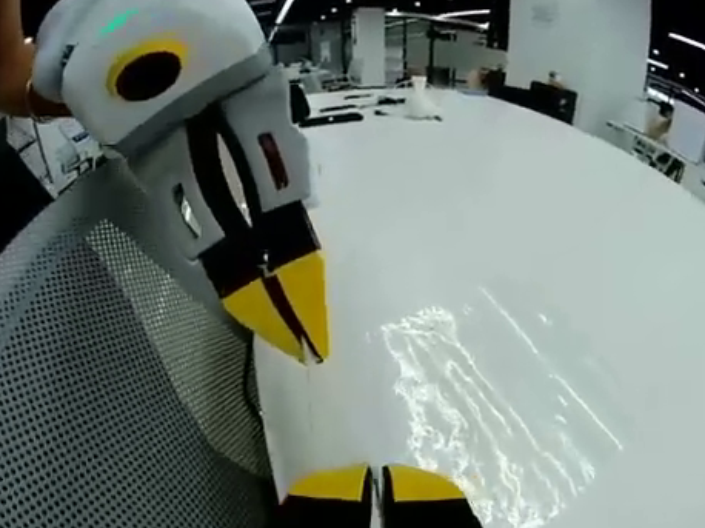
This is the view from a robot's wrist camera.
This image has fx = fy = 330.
- What distance separates the bag at (496, 397) from pixel (348, 231)?
- Roughly 0.221 meters
- Okay, the table at (619, 220) versus pixel (504, 116): which one's closer to the camera?
- The table at (619, 220)
- What's the depth of the bag at (496, 397) in this frame?
- Roughly 0.177 meters
- Between pixel (322, 416) and pixel (350, 43), which is further from where the shot was taken?
- Pixel (350, 43)
- Let me check the distance from the table at (619, 220) to pixel (548, 148).
- Roughly 0.364 meters
- Tell me which of pixel (548, 148) and pixel (565, 519) sits nearer to the lens.
- Pixel (565, 519)
